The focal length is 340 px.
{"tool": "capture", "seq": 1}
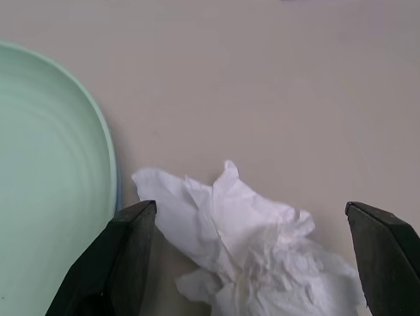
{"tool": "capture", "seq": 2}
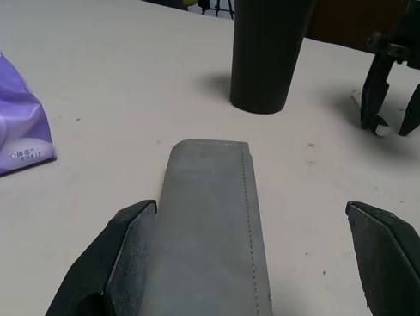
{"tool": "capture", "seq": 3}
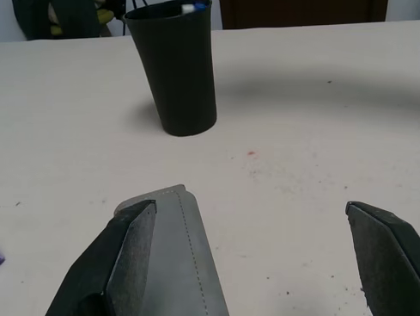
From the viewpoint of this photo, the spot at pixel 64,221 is 27 cm away.
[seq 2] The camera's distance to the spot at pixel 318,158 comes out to 28 cm.
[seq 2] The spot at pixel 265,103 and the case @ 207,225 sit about 20 cm from each other.
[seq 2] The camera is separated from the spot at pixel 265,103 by 34 cm.
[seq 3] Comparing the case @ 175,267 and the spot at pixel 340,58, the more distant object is the spot at pixel 340,58.
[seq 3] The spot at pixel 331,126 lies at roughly 32 cm from the camera.
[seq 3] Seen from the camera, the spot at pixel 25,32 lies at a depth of 152 cm.
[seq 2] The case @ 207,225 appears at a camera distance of 17 cm.
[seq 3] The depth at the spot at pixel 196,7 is 33 cm.
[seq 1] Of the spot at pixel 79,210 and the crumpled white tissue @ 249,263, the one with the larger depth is the spot at pixel 79,210.
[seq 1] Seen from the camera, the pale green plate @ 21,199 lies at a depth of 16 cm.
